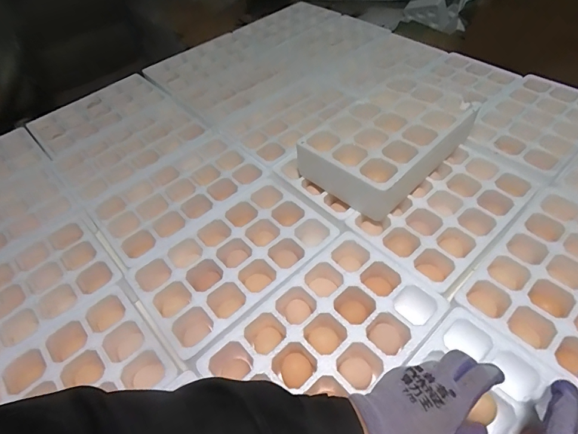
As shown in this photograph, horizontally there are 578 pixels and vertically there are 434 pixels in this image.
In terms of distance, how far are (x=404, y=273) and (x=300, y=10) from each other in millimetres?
982

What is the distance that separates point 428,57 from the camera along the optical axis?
3.017 feet

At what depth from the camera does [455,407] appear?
30.1cm

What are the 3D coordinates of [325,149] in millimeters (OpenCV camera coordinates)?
(60, -111, 596)

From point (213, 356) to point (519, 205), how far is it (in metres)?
0.523

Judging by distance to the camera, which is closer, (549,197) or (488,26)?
(549,197)

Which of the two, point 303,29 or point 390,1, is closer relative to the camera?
point 303,29

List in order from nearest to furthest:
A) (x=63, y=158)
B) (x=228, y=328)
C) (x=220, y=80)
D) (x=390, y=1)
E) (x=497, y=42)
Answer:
1. (x=228, y=328)
2. (x=63, y=158)
3. (x=220, y=80)
4. (x=497, y=42)
5. (x=390, y=1)

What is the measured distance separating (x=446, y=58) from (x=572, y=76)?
625mm

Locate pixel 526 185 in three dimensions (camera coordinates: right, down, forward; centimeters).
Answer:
(40.3, -5.3, 61.0)

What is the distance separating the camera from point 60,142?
0.824m

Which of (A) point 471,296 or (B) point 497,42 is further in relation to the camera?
(B) point 497,42

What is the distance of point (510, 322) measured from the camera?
0.464m

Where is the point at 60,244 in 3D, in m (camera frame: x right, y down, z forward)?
(-0.388, 0.047, 0.610)

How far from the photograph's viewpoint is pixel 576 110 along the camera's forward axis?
742mm

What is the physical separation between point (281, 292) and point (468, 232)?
0.998 ft

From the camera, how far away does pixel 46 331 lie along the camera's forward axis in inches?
19.67

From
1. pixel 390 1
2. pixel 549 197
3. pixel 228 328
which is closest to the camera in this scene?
pixel 228 328

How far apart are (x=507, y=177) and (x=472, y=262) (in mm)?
204

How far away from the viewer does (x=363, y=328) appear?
46.7 cm

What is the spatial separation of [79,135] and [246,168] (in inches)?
17.21

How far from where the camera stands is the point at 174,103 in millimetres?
887

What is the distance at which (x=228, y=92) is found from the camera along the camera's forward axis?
2.819 ft
